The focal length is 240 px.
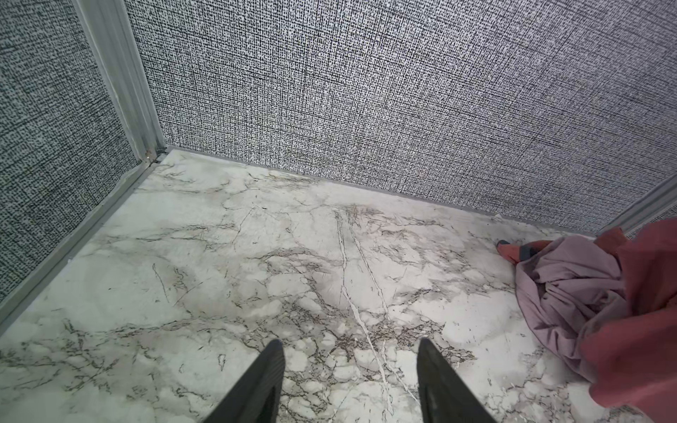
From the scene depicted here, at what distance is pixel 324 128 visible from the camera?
49.2 cm

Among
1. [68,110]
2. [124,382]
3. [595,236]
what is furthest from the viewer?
[595,236]

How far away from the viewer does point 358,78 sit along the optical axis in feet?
1.42

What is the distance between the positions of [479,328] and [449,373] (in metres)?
0.37

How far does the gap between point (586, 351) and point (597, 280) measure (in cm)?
11.5

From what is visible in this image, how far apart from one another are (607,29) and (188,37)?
0.68 metres

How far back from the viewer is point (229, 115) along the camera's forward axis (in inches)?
18.34

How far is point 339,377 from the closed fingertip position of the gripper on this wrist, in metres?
0.23

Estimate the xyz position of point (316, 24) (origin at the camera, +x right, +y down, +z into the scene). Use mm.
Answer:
(-51, -288, 377)

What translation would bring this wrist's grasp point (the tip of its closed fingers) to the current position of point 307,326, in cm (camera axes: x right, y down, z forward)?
(-5.3, 8.4, 21.9)

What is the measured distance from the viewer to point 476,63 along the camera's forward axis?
0.42 meters

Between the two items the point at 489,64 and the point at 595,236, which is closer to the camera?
the point at 489,64

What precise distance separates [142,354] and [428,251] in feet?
1.43

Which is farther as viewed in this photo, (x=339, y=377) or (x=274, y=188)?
(x=274, y=188)

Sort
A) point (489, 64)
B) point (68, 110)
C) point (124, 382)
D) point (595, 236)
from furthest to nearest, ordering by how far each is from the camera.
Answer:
1. point (595, 236)
2. point (489, 64)
3. point (68, 110)
4. point (124, 382)

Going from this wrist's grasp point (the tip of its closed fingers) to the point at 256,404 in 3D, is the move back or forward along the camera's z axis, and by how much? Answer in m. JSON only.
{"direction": "back", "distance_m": 0.027}

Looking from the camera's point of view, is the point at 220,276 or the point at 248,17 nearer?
the point at 220,276

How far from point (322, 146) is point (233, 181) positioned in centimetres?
19.3

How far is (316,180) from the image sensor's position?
0.52 metres

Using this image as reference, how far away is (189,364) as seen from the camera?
0.839 feet

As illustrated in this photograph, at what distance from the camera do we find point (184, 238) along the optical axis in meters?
0.35

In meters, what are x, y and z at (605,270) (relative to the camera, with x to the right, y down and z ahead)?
(0.408, 0.079, 0.374)

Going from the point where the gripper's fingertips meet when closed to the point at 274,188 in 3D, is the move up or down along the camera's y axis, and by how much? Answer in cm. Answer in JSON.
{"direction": "up", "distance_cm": 10.4}

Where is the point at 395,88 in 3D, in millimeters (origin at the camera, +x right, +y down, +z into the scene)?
(90, -227, 445)

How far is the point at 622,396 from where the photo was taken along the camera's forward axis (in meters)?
0.28

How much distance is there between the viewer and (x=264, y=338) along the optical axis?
0.952 ft

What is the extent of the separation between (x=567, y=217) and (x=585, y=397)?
48.9cm
